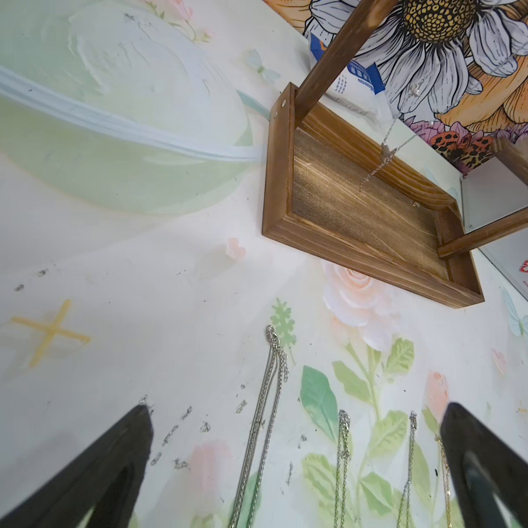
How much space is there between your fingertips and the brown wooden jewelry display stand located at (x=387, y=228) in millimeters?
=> 304 mm
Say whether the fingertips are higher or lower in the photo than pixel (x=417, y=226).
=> lower
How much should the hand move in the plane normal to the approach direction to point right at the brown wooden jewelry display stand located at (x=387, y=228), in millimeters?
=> right by 108 mm and down by 49 mm
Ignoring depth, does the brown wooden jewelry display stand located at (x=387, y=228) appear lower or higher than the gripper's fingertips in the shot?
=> higher
